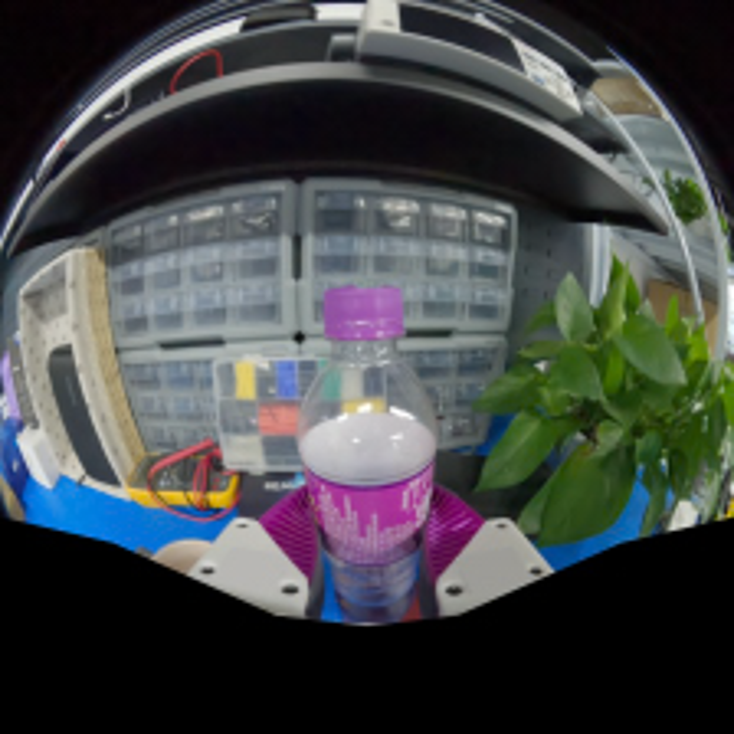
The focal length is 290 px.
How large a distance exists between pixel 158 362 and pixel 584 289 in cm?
89.4

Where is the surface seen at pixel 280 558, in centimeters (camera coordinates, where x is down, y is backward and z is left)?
(6.4, -7.6, 2.9)

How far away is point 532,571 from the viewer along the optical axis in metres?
0.061

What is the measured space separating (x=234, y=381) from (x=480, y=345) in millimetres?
315

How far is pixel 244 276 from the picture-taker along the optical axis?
291mm

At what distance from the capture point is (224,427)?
0.288m

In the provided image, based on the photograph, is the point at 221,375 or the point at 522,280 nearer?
the point at 221,375

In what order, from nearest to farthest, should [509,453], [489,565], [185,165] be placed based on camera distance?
[489,565]
[509,453]
[185,165]

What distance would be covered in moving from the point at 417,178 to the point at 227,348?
0.410 meters

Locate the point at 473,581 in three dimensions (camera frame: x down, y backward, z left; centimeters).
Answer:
(6.5, -6.2, -3.2)

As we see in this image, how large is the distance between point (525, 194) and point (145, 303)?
2.189 ft

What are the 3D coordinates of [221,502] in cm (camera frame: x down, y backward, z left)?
(16.4, -28.1, 17.6)

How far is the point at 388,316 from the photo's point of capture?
0.095 meters

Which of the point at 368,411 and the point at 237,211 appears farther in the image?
the point at 237,211

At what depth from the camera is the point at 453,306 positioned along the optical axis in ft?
1.147

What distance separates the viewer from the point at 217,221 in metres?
0.261

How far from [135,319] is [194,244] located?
0.132 m

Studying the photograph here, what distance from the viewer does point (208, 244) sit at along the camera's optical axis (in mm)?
269

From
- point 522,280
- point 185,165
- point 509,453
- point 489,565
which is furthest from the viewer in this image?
point 522,280

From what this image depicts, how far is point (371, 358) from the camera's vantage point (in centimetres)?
10.0

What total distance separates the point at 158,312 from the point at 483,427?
502 mm

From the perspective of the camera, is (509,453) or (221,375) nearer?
(509,453)

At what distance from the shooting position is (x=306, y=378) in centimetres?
30.1
